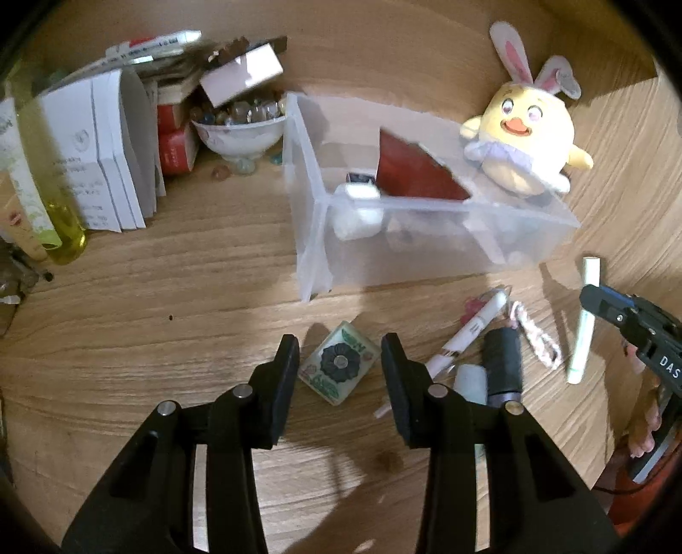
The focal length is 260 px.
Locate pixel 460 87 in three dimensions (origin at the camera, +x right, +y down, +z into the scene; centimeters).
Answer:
(18.4, -28.8, 29.2)

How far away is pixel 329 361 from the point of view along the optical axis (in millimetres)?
126

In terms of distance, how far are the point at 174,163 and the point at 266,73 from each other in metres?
0.116

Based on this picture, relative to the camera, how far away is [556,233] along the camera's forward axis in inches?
6.91

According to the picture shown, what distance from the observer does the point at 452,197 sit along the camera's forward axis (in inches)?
4.74

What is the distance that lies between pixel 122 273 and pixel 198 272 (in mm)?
66

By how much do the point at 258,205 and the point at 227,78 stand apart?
12.7 centimetres

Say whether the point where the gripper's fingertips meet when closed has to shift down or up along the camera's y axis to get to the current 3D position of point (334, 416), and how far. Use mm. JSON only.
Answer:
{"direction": "down", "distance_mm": 38}

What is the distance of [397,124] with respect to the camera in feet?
0.750

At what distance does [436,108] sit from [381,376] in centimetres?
38.0

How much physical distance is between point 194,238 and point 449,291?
0.197 m

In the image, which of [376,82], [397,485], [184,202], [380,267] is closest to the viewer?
[397,485]

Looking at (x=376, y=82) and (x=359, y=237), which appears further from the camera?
(x=376, y=82)

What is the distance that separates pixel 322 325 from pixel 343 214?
7.3 cm

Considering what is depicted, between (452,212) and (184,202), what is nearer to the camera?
(452,212)

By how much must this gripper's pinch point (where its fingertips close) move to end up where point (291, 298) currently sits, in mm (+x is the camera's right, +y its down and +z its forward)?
(-30, -21, 29)

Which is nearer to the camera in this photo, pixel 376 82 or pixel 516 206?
pixel 516 206

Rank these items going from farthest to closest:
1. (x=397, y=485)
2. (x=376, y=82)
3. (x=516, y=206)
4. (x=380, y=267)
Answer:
(x=376, y=82) → (x=516, y=206) → (x=380, y=267) → (x=397, y=485)

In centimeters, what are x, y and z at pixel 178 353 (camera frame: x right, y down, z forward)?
(-9.2, 4.4, 12.3)

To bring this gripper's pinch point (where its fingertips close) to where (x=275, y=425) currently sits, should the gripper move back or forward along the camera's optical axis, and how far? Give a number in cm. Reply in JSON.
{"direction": "back", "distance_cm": 6.2}

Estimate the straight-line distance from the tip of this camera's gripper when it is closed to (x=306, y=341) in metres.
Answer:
0.024

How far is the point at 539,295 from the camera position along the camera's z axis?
207 mm

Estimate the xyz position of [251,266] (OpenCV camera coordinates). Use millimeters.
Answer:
(-60, -7, 169)

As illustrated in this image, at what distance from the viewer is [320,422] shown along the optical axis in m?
0.119

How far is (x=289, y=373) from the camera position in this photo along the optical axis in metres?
0.093

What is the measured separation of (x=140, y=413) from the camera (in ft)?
0.315

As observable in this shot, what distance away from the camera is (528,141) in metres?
0.244
